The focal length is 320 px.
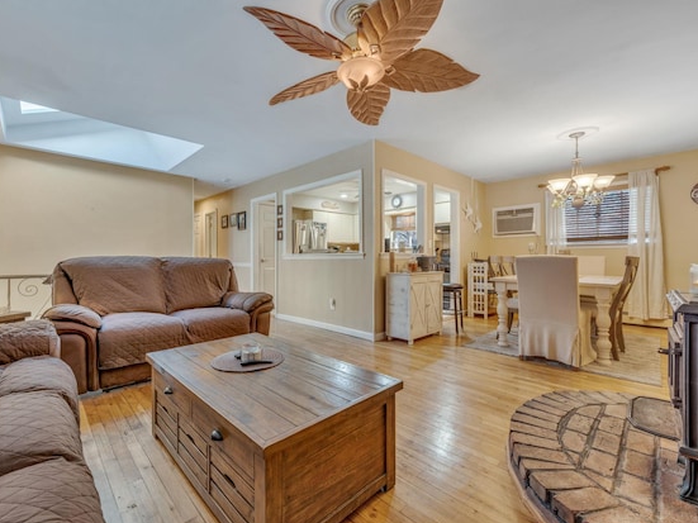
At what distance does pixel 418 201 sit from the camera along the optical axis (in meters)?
4.67

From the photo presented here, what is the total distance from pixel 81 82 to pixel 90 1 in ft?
3.53

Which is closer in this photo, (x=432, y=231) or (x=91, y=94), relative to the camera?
(x=91, y=94)

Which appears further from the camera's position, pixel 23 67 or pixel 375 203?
pixel 375 203

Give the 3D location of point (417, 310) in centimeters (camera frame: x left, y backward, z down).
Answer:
(-80, -382, 58)

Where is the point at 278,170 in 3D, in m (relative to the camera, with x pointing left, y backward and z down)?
(1.16, -5.12, -1.48)

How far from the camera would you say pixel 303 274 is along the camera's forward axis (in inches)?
192

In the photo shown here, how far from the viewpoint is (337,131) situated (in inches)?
139

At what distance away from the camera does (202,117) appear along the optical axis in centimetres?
314

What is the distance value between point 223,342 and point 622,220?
18.4 ft

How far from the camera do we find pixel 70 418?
1.08 meters

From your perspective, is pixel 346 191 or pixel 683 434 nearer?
pixel 683 434

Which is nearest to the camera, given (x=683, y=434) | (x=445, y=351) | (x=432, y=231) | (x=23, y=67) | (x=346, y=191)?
(x=683, y=434)

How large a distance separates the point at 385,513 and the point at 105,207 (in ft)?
17.4

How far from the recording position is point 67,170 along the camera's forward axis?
4.24 m

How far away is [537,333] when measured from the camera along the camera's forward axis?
10.3 feet

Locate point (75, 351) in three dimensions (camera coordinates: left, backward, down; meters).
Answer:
(1.92, -2.16, 0.63)

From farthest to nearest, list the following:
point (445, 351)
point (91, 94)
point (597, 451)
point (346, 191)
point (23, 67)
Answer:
point (346, 191)
point (445, 351)
point (91, 94)
point (23, 67)
point (597, 451)

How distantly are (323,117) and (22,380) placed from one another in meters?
2.91

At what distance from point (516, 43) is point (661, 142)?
3.26 m

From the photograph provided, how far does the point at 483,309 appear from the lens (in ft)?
17.4

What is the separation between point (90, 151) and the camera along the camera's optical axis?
421 centimetres

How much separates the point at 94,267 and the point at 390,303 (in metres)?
3.10
